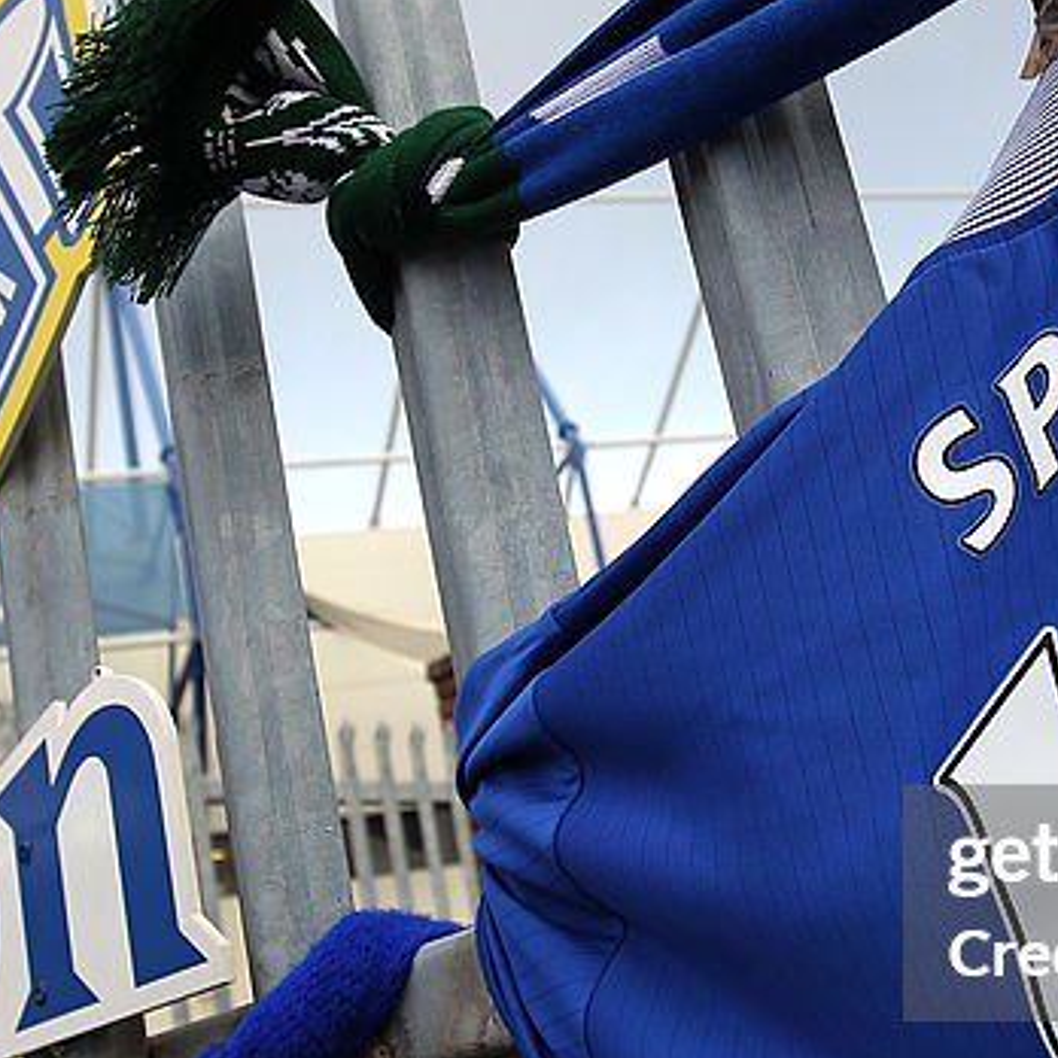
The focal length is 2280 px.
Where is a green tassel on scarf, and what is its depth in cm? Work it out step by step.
Pixel: (253, 126)
Edge pixels: (74, 56), (515, 220)
Span in the image = sqrt((515 - 74)^2 + (220 - 56)^2) = 471 px
Actual span ≈ 21.4 cm
Distance from the camera = focal length * actual span / span in the image = 2280 * 21.4 / 471 = 103.6 cm
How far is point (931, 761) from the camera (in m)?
0.739
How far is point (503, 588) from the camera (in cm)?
100.0
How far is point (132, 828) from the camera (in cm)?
108.6
